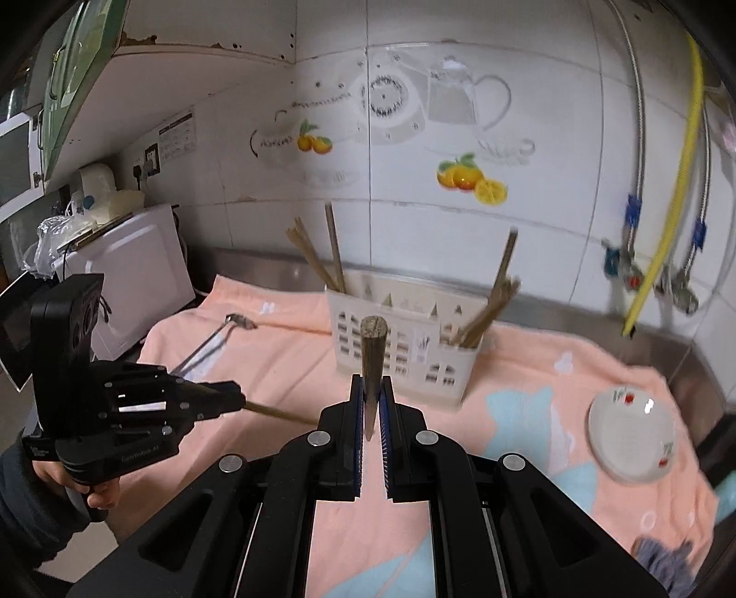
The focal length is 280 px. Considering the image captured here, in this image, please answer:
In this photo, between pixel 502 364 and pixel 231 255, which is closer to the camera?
pixel 502 364

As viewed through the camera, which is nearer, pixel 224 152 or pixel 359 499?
pixel 359 499

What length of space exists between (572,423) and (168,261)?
2.616ft

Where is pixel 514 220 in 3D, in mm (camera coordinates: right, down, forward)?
(202, -127, 336)

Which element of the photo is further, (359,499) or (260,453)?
(260,453)

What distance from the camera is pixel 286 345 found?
46.5 centimetres

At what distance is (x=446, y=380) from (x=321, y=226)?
0.315 m

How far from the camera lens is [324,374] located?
0.413 metres

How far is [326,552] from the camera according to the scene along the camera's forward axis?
0.658ft

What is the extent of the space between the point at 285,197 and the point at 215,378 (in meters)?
0.327

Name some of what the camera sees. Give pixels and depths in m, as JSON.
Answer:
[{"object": "white appliance", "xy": [134, 276], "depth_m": 0.423}]

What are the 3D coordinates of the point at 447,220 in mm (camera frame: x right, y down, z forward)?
(114, -131, 376)

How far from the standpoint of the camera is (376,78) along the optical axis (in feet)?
0.965

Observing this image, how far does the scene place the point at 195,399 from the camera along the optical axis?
0.534 feet

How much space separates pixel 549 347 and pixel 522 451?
169 millimetres

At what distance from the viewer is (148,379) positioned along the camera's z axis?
0.548ft

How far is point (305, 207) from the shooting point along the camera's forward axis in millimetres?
451

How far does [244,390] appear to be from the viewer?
0.379 m
